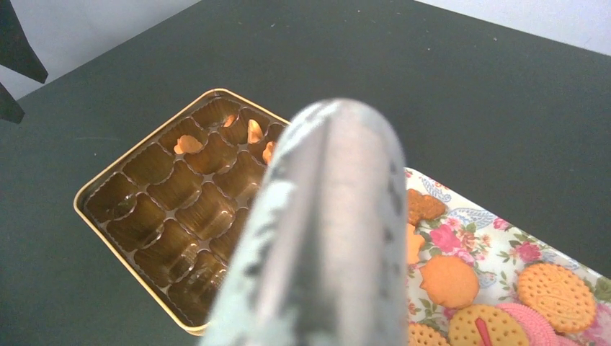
- In this picture, how far from the camera is point [372, 27]? (in centimeters)
- 48 cm
- Point [97, 246] is less than 50 cm from camera, true? (yes/no)
- yes
- Does the gap between the lens and point [189, 292] exceed 15 cm? (yes/no)
- yes
- What's the camera depth reading for point [82, 155]? (in centimeters)
- 38 cm
- In this picture, how far from the camera is point [387, 94]? (in centimeters)
- 39 cm
- Range to point [256, 19]? (in centimeters)
- 53 cm
